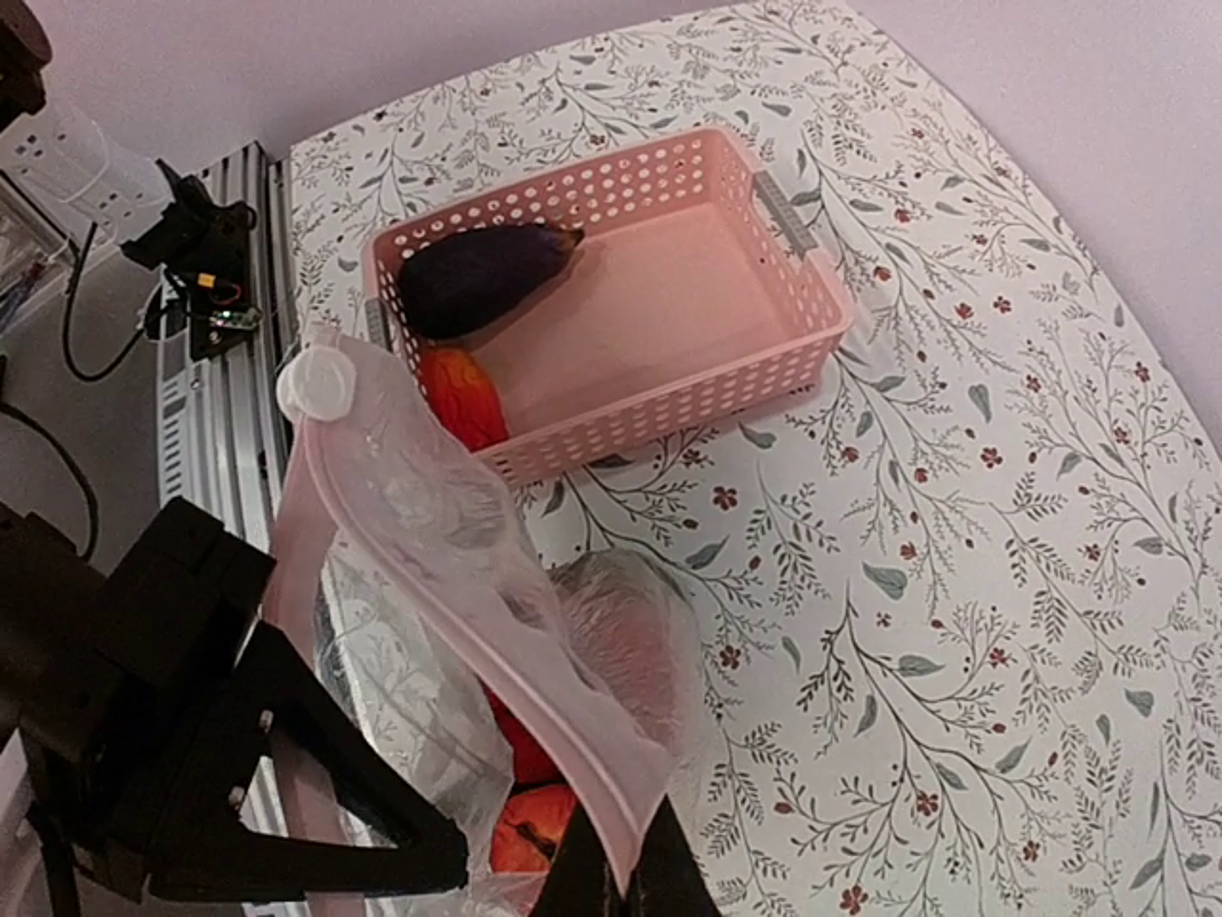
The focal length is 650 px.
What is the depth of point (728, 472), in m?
0.432
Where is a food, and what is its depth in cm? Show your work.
Location: (464, 281)
Edges: (470, 231), (510, 310)
Apparent size = √((510 - 470)² + (310 - 231)²) = 89 px
Real size ≈ 6.5 cm
Depth = focal length · real size / apparent size = 650 · 6.5 / 89 = 47.5 cm
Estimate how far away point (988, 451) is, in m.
0.417
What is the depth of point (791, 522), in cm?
41.4
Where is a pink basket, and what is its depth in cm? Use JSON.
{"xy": [684, 319], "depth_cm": 47.9}
